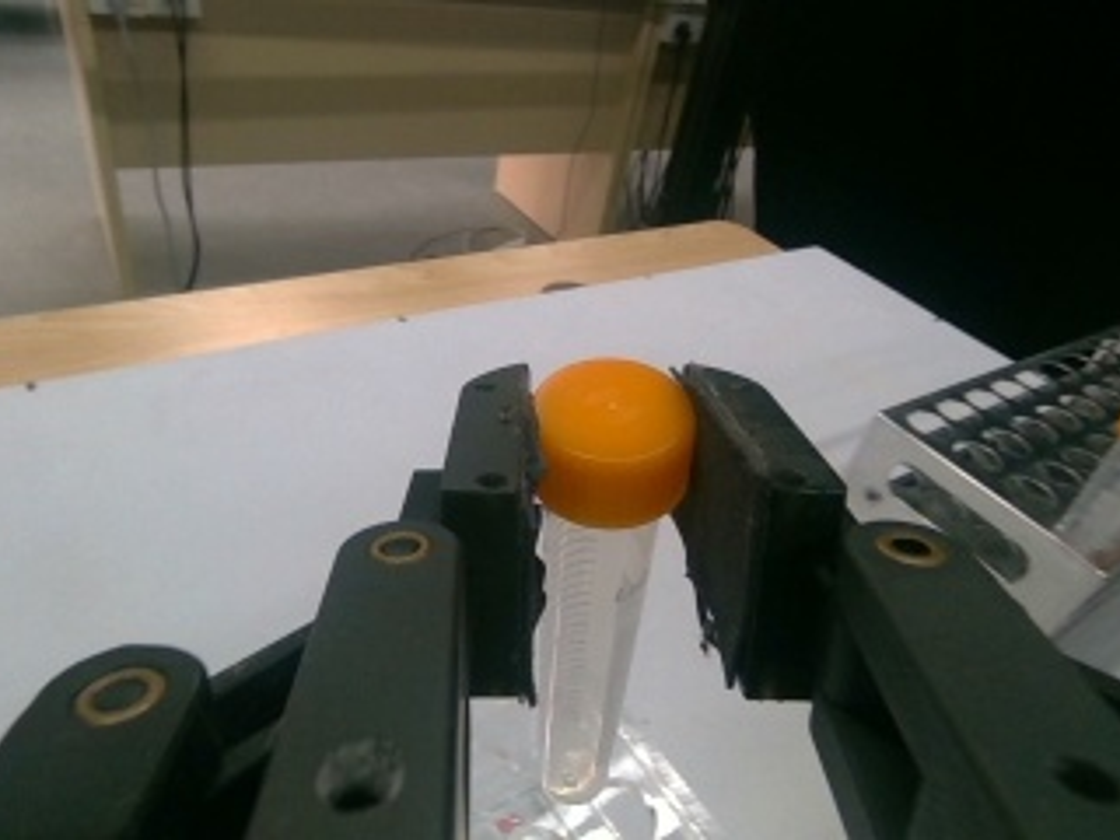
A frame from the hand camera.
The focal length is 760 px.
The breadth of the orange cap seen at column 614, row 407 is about 17 millimeters.
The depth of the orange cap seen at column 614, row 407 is 85 millimeters.
